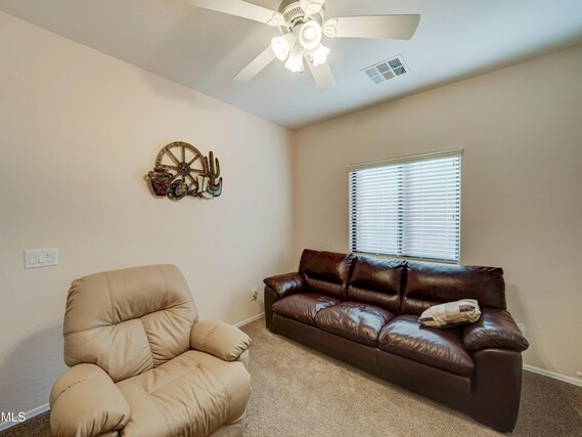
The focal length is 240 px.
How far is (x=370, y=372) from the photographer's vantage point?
2.14 m

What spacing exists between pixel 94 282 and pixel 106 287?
75mm

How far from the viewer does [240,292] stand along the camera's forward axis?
3.10 m

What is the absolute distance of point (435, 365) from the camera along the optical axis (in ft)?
5.92

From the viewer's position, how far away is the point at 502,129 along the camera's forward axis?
239 cm

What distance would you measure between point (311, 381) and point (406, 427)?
2.37 ft

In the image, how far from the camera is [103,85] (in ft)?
6.47

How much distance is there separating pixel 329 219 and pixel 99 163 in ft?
8.92

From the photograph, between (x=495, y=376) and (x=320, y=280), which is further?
(x=320, y=280)

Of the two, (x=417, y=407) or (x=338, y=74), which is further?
(x=338, y=74)

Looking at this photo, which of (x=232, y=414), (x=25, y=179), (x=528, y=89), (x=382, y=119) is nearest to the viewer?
(x=232, y=414)

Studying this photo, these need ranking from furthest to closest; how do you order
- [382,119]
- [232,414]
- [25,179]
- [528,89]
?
[382,119] → [528,89] → [25,179] → [232,414]

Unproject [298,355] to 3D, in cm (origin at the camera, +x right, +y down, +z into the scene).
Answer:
(6, 136, 244)

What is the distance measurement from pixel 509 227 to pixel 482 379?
4.66ft

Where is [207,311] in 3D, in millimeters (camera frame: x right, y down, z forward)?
(-955, 1046, 2710)

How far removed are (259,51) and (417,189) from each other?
2179 mm

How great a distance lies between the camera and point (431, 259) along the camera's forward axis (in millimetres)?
2812

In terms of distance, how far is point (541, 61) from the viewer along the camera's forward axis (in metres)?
2.22

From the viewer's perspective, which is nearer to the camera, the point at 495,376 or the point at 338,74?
the point at 495,376

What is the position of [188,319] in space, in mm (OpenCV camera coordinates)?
(-775, 759, 1799)

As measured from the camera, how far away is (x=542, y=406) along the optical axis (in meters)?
1.85

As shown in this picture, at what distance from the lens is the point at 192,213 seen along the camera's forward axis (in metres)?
2.59

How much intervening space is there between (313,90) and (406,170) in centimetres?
141
